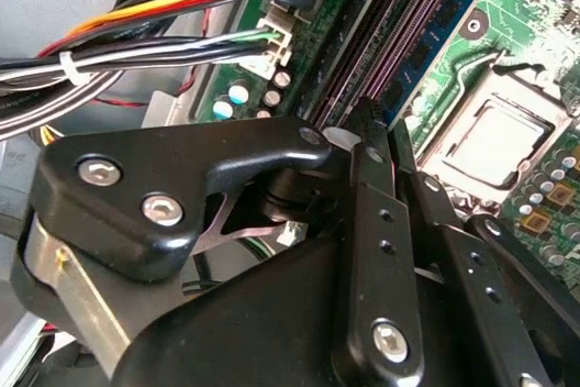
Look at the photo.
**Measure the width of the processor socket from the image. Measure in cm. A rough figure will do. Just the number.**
5

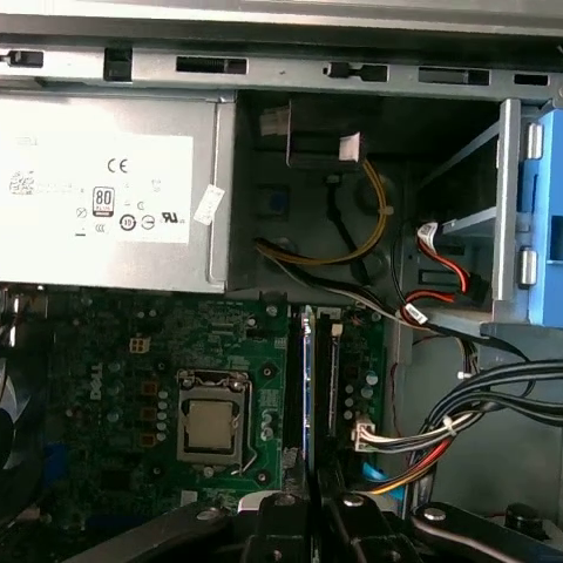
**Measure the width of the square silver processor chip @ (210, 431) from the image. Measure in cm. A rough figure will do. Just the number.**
3

